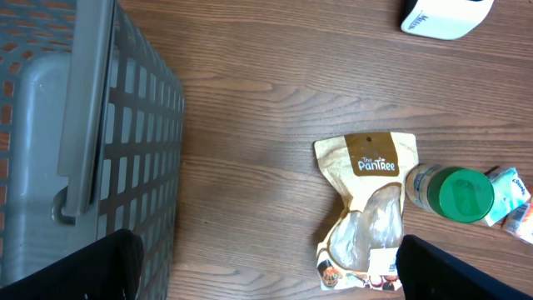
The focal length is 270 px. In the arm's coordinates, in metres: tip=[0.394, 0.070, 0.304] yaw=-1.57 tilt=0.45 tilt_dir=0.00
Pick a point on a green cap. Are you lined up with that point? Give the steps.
Green cap: at (460, 190)
Where the gripper would land: (266, 171)
Gap right in the picture: about 0.231 m
Gap up in the picture: about -0.013 m
Picture right, in the arm's axes = (cos(yaw), sin(yaw)) = (cos(-1.57), sin(-1.57)) = (0.001, -1.000)
Picture up, in the arm's axes = (-sin(yaw), cos(yaw)) = (1.000, 0.001)
Move = gap right * picture right + gap up * picture up = 0.231 * (0.001, -1.000) + (-0.013) * (1.000, 0.001) = (-0.013, -0.231) m
New position = tip + move = (0.394, 0.070) + (-0.013, -0.231) = (0.381, -0.161) m
Distance to move = sqrt((-0.013)^2 + (-0.231)^2) = 0.231 m
Lined up (within 0.02 m)? 0.231 >= 0.02, so no
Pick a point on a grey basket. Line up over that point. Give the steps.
Grey basket: at (92, 100)
Where the gripper would land: (266, 171)
Gap right in the picture: about -0.086 m
Gap up in the picture: about 0.057 m
Picture right, in the arm's axes = (cos(yaw), sin(yaw)) = (cos(-1.57), sin(-1.57)) = (0.001, -1.000)
Picture up, in the arm's axes = (-sin(yaw), cos(yaw)) = (1.000, 0.001)
Move = gap right * picture right + gap up * picture up = -0.086 * (0.001, -1.000) + 0.057 * (1.000, 0.001) = (0.057, 0.086) m
New position = tip + move = (0.394, 0.070) + (0.057, 0.086) = (0.451, 0.156) m
Distance to move = sqrt(0.057^2 + 0.086^2) = 0.103 m
Lined up already (within 0.02 m)? 0.103 >= 0.02, so no
